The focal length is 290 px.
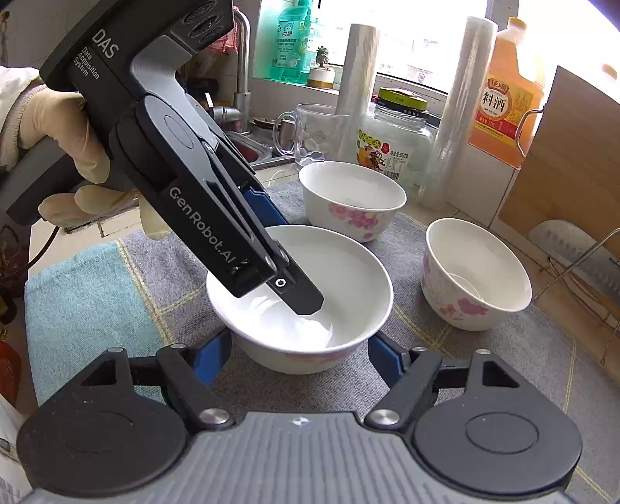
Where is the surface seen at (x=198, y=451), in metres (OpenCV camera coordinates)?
(-0.020, 0.036, 0.045)

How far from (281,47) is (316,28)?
0.337 feet

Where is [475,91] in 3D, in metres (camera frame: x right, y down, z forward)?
(0.225, -0.223, 0.268)

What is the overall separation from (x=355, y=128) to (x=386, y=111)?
6.1 centimetres

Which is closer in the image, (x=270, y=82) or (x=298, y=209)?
(x=298, y=209)

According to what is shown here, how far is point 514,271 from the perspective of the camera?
0.698ft

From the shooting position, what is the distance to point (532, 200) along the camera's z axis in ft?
0.82

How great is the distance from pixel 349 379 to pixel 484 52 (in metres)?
0.40

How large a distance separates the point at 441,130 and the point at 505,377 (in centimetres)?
36.5

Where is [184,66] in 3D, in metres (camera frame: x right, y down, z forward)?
(-0.392, -0.674, 0.748)

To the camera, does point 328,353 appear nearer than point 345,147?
Yes

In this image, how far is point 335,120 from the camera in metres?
0.35

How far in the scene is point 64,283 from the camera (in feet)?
0.63

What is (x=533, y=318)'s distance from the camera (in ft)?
0.76

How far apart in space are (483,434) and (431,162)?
1.285 ft

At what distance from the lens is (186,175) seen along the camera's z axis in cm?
7.7

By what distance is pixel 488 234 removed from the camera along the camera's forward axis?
0.23 metres

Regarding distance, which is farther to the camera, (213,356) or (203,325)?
(203,325)

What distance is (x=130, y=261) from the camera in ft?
0.73

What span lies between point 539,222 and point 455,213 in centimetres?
15.5

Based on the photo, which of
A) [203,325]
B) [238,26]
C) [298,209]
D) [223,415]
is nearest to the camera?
[223,415]

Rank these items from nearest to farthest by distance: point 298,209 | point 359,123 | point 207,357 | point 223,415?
point 223,415 → point 207,357 → point 298,209 → point 359,123

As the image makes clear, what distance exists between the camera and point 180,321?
0.605 feet
